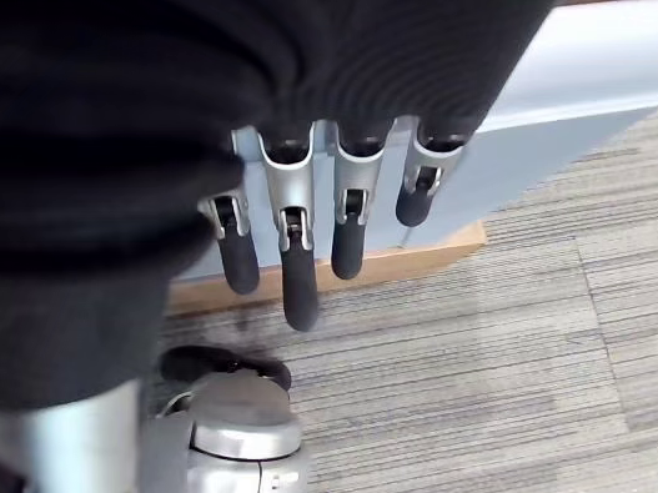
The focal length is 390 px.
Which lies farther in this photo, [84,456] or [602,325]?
[602,325]

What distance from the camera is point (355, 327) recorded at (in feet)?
2.03

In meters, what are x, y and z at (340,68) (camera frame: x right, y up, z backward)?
(0.002, 0.031, -0.074)

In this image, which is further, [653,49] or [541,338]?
[541,338]

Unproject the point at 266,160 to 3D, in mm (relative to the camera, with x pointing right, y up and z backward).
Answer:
(-19, 26, -122)

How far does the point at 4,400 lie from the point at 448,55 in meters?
0.10

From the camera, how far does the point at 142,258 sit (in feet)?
0.20

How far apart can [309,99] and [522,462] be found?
0.68m

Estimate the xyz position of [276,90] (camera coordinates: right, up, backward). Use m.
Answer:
(-0.009, 0.027, -0.071)

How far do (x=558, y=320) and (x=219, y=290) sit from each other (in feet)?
1.75

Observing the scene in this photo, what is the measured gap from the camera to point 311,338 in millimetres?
605

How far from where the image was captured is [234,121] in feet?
0.21

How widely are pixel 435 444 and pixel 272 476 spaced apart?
1.408 feet

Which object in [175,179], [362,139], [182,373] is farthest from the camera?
[182,373]

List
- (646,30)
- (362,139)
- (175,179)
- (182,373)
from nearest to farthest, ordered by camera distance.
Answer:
(175,179), (362,139), (646,30), (182,373)

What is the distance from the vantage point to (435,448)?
22.95 inches

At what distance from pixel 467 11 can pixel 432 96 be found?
0.02 metres

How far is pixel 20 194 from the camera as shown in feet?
0.16

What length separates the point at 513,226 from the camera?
2.281 ft

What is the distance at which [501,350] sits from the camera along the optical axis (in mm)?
635

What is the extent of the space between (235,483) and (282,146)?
207 mm

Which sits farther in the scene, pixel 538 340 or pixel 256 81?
pixel 538 340

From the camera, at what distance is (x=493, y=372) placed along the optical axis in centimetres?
62.4
